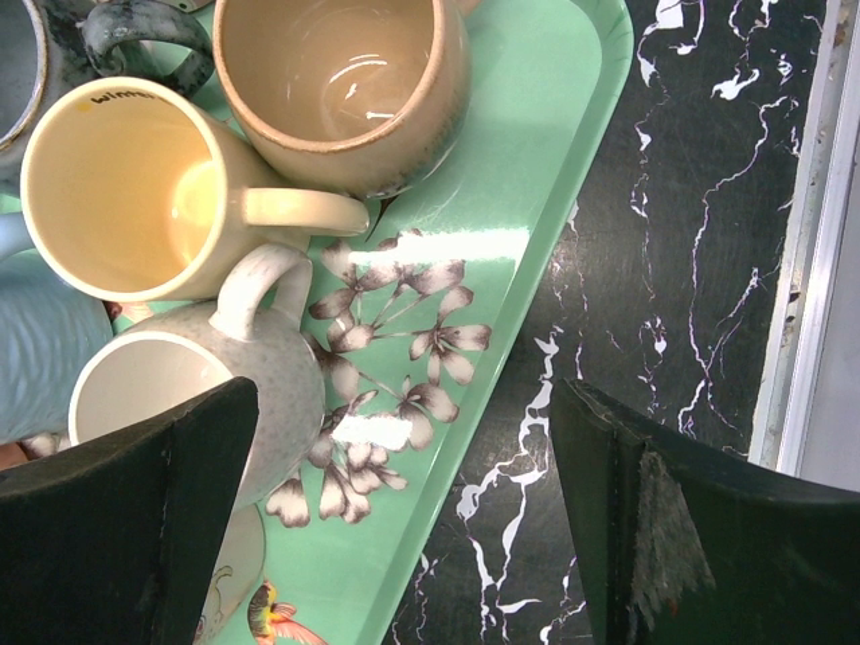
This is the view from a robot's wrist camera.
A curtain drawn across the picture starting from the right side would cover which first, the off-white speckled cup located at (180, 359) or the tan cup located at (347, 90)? The tan cup
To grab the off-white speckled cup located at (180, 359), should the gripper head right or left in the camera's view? Left
